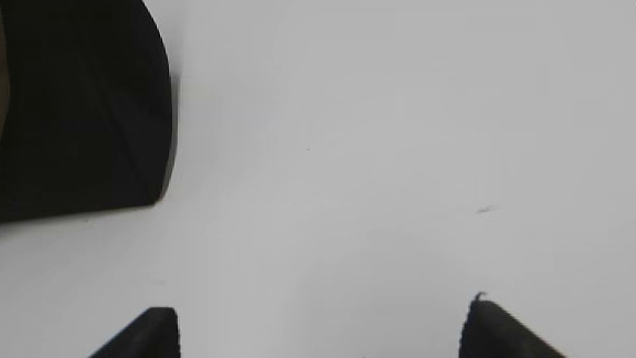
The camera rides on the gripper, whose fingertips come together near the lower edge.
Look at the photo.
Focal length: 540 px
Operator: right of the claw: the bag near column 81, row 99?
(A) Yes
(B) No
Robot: B
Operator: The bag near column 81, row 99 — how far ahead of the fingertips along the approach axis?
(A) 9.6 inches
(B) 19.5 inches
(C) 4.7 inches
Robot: A
